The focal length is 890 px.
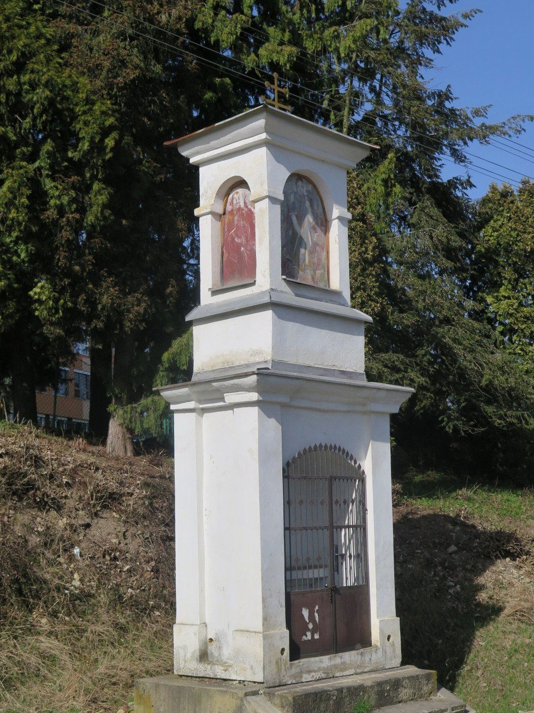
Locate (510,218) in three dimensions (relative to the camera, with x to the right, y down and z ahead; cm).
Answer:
(545, -307, 2002)

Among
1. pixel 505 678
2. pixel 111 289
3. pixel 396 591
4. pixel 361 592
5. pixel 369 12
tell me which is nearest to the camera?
pixel 361 592

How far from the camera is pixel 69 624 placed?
9.38 m

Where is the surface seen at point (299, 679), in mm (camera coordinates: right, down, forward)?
(276, 2747, 7516)

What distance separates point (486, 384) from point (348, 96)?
20.6ft

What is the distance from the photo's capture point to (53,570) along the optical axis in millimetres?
10033

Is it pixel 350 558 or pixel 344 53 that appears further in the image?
pixel 344 53

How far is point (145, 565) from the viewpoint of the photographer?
10.9 meters

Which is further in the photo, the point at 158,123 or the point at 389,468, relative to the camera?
the point at 158,123

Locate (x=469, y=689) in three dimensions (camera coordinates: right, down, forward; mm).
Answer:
(2255, 3694, 9797)

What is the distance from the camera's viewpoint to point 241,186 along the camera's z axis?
8590 mm

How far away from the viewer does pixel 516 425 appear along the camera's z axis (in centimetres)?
1774

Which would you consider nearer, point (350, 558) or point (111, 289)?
point (350, 558)

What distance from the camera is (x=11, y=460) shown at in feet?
37.6

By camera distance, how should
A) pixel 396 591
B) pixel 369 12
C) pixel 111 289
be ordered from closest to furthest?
pixel 396 591, pixel 111 289, pixel 369 12

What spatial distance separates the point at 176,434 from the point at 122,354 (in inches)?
314

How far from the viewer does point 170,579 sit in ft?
35.6

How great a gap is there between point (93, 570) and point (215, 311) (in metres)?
3.83

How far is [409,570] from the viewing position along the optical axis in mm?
12712

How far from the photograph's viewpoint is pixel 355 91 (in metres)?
18.4

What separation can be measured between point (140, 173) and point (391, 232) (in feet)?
18.1

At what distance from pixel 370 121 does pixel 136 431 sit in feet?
27.2

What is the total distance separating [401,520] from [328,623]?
23.8 ft
